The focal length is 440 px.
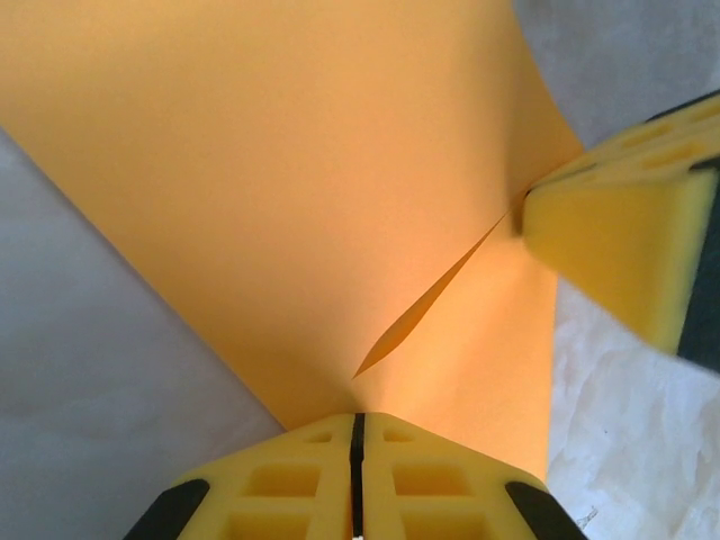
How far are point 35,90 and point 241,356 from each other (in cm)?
5.1

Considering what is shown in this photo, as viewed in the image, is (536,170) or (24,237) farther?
(536,170)

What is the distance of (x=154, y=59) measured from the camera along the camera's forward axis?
0.224 feet

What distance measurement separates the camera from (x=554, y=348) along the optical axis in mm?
123

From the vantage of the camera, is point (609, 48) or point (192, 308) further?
point (609, 48)

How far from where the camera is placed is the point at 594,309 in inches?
5.10

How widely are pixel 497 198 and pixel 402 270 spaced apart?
0.104ft

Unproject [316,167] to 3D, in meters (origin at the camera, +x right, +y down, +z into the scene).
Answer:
(-0.007, -0.020, 0.083)

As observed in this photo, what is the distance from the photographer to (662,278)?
3.04 inches

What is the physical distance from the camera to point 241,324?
80mm

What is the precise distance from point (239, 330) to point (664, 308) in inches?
3.03

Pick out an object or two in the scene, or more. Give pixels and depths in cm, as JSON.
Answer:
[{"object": "paper", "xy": [281, 190], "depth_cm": 8.0}]

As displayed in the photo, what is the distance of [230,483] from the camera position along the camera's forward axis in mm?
63

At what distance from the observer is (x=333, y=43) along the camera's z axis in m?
0.082

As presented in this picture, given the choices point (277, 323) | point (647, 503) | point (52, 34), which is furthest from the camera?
point (647, 503)

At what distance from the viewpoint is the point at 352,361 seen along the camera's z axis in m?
0.092

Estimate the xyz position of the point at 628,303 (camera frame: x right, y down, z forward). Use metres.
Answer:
(0.053, 0.006, 0.085)

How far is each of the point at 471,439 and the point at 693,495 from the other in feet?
0.434
